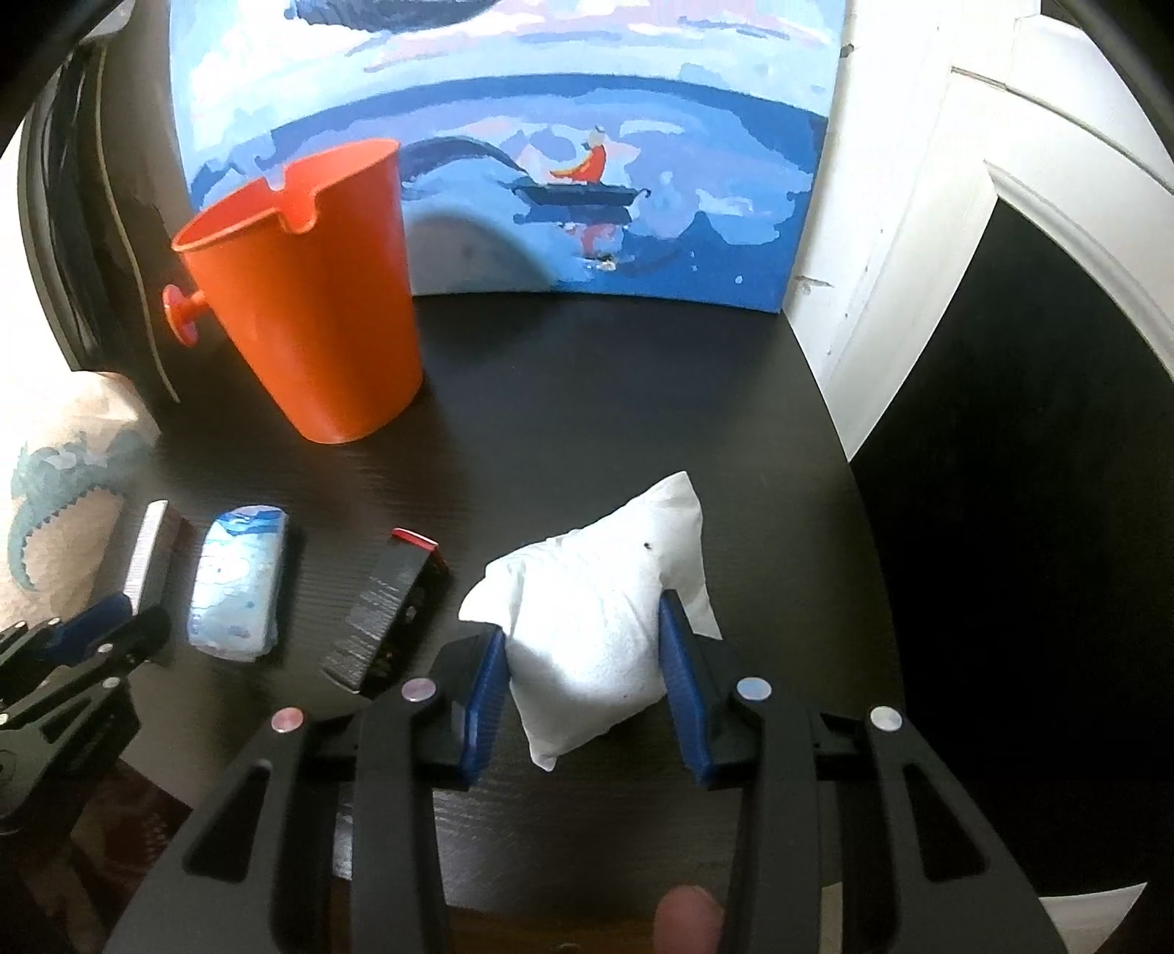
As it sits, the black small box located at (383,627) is 2 centimeters tall.
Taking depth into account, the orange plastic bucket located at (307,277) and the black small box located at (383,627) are 14 centimeters apart.
